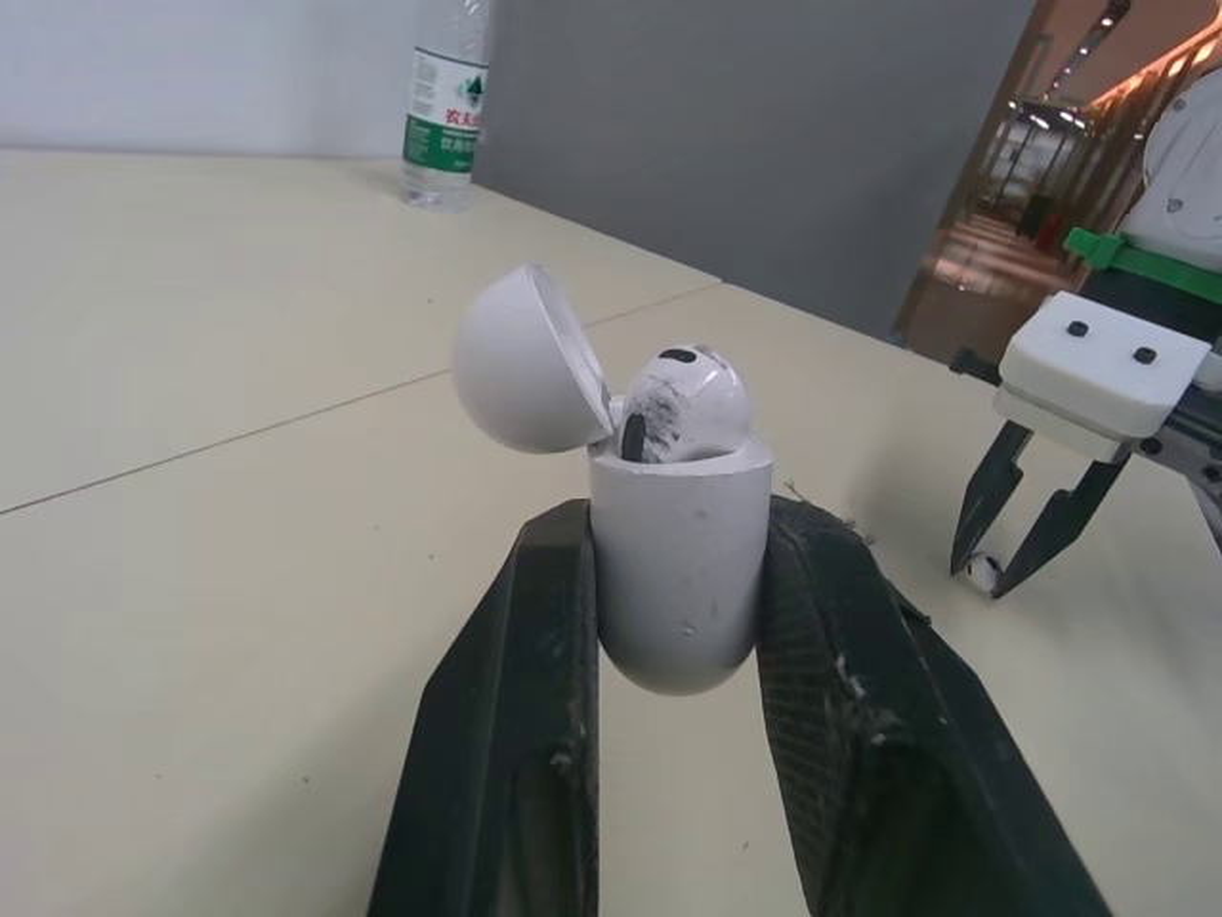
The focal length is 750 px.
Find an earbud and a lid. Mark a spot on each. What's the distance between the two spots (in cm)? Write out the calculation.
Earbud: pixel (684, 402), depth ≈ 7.9 cm
Lid: pixel (524, 367), depth ≈ 7.9 cm
Difference in the image plane ≈ 1.7 cm
Depth difference = 7.9 - 7.9 = 0.0 cm
Distance = √(difference in the image plane² + depth difference²) = √(1.7² + 0.0²) = 1.7 cm
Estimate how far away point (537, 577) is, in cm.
7.3
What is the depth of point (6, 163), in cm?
46.8
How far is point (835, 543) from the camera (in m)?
0.077
